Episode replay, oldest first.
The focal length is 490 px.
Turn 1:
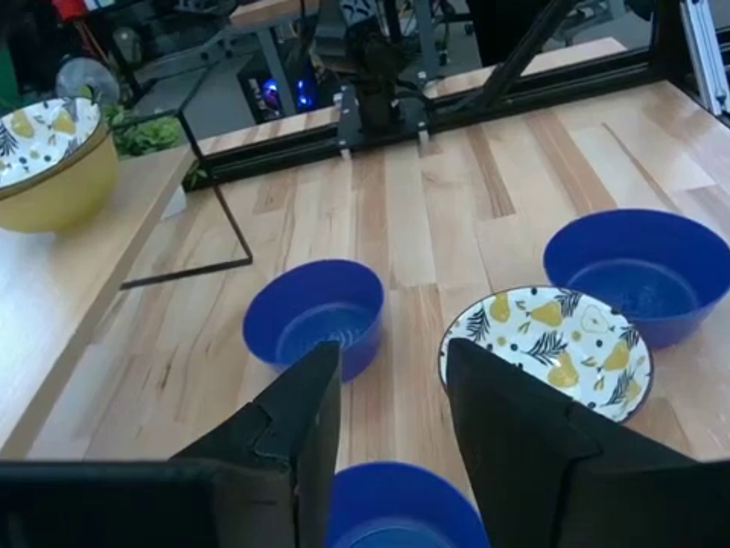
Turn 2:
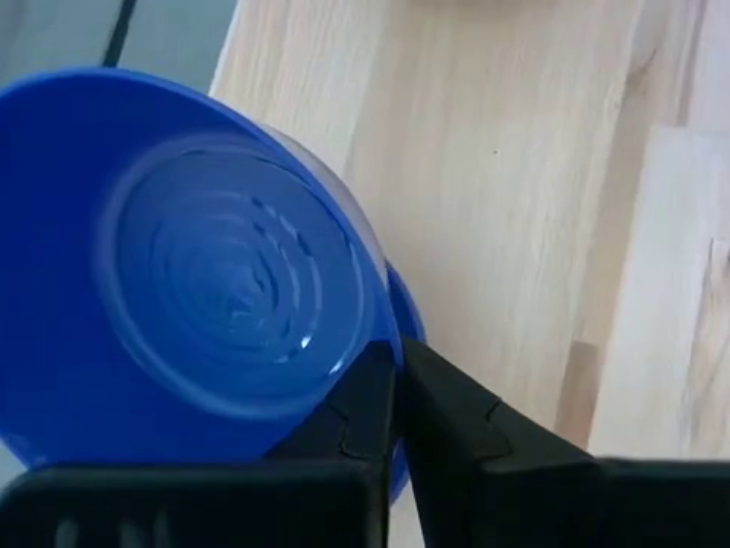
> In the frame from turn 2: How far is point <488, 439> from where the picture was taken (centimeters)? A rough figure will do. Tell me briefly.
I'd say 6cm.
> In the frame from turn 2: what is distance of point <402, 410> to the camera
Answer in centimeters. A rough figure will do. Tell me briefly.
Roughly 9cm from the viewpoint.
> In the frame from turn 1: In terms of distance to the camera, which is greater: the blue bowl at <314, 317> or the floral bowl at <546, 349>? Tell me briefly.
The blue bowl.
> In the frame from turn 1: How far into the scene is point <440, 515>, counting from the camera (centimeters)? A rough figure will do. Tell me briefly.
The depth is 28cm.
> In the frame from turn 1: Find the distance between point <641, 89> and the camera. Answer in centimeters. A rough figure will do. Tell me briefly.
That's 64cm.
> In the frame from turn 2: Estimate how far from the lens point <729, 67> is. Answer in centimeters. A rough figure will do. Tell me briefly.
32cm, roughly.
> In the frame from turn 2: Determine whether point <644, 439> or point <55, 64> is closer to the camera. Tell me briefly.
The nearer one is point <644, 439>.
